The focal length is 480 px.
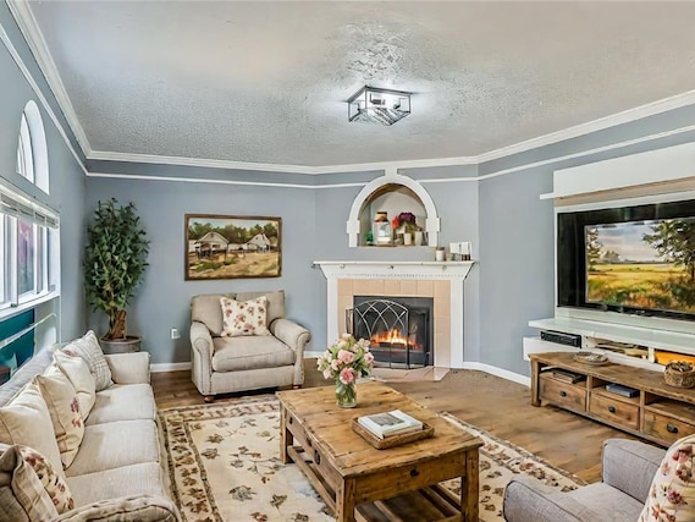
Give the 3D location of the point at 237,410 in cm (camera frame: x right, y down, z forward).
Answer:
(-90, 123, 398)

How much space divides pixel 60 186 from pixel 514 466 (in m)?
3.77

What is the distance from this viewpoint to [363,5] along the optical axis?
212cm

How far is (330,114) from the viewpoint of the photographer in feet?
12.2

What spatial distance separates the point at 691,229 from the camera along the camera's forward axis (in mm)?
3267

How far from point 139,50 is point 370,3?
1.32 meters

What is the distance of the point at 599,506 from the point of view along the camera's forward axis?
1.65 metres

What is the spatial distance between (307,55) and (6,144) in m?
1.53

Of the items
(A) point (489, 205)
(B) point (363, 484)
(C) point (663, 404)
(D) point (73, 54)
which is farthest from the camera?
(A) point (489, 205)

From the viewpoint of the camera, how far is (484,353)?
523 centimetres

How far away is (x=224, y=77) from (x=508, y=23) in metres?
1.69

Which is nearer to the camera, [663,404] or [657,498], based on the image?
[657,498]

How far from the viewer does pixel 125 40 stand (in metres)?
2.49

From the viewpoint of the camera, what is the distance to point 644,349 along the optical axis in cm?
355

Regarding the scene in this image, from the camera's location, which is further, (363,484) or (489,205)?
(489,205)

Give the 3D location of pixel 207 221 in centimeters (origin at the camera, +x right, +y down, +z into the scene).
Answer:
(-162, -45, 560)

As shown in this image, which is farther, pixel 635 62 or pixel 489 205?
pixel 489 205

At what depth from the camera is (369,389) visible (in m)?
3.07

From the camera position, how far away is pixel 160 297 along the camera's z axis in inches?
214

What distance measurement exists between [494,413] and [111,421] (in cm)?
276

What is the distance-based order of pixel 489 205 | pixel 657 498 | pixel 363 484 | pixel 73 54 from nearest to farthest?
1. pixel 657 498
2. pixel 363 484
3. pixel 73 54
4. pixel 489 205

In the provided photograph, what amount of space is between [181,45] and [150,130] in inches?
72.8

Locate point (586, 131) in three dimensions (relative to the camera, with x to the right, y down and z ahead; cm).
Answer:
(204, -110, 402)
